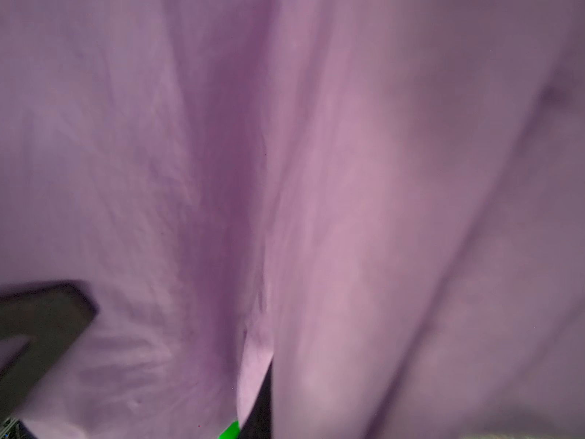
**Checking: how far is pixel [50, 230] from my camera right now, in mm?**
71mm

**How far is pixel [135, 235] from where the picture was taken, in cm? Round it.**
8cm

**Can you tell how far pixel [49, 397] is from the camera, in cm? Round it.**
8cm

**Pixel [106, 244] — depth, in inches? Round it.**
3in

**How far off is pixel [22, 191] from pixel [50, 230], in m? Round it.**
0.01m

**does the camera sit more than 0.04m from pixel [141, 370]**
yep

